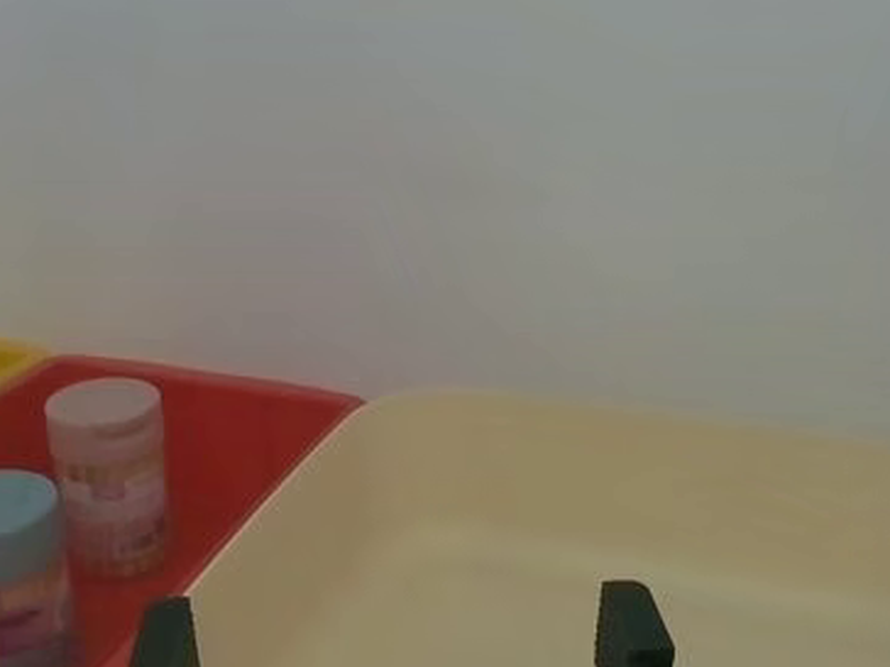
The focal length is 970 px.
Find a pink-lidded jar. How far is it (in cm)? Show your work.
Pixel: (106, 421)
Edge pixels: (99, 379), (127, 575)
Size in pixels = sqrt((127 - 99)^2 + (575 - 379)^2) = 198 px
True size ≈ 8.8 cm
Distance from the camera = focal length * true size / size in pixels = 970 * 8.8 / 198 = 43.1 cm
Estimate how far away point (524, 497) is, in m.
0.445
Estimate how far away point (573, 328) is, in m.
0.477
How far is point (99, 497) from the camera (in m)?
0.409
